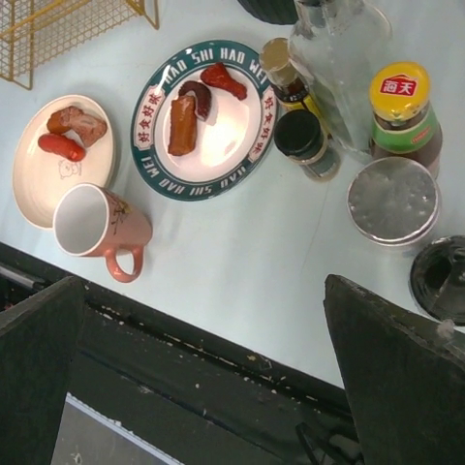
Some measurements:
Query: How long is a straight line from the fingertips to the yellow cap at (399, 86) (cm)? No need to be exact. Just the number.
Result: 17
